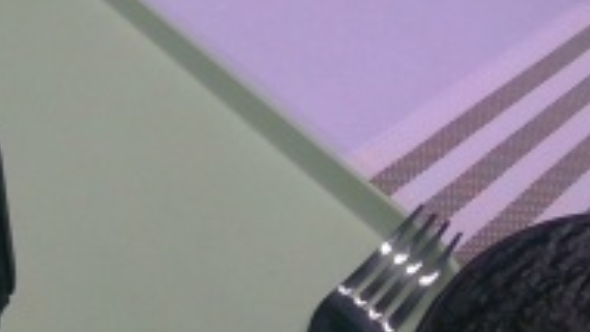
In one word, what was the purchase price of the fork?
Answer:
Unknown
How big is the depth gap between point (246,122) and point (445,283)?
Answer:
7.1 centimetres
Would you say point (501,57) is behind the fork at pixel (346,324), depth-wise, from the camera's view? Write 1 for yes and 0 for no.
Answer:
1
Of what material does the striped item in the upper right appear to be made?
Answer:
Woven fabric
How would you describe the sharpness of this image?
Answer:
The image is somewhat soft and lacks fine detail.
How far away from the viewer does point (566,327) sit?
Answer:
22.5 centimetres
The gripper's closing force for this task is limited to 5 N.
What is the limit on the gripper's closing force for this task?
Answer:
5 N
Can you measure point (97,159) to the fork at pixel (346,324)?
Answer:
11.9 centimetres
